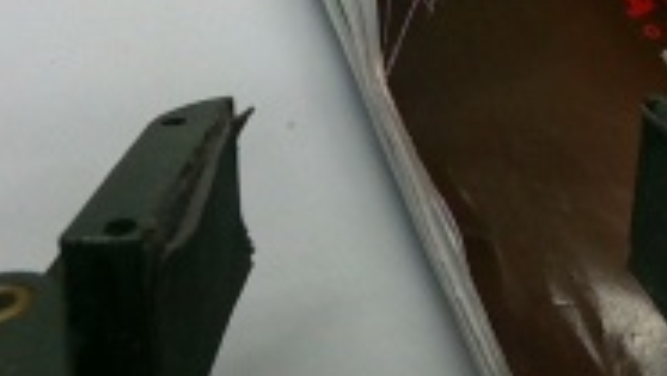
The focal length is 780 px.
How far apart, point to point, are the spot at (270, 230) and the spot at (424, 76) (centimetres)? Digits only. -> 4
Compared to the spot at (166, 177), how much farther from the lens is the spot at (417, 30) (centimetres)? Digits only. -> 8
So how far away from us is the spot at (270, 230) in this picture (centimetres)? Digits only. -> 14
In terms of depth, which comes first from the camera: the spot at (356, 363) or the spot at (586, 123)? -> spot at (356, 363)
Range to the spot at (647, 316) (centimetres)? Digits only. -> 13
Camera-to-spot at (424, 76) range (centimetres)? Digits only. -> 15
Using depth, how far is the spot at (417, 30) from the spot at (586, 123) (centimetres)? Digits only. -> 4
